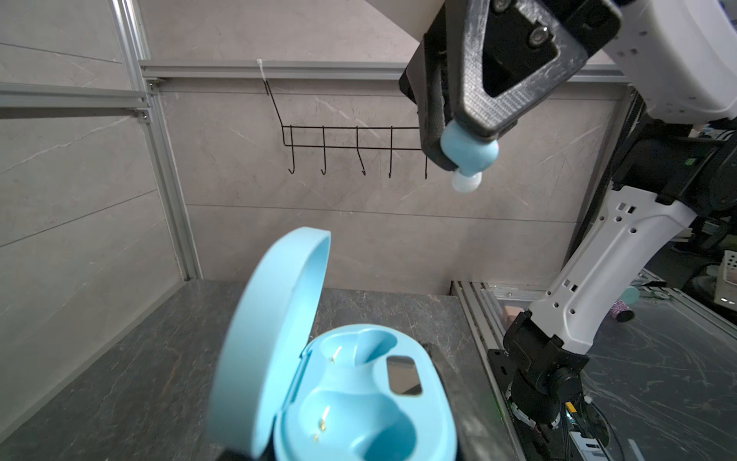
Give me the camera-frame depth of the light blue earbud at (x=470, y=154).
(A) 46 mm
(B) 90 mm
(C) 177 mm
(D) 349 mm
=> B
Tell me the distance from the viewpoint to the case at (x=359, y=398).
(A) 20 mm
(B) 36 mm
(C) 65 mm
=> C
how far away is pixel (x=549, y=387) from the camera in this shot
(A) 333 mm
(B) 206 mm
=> A
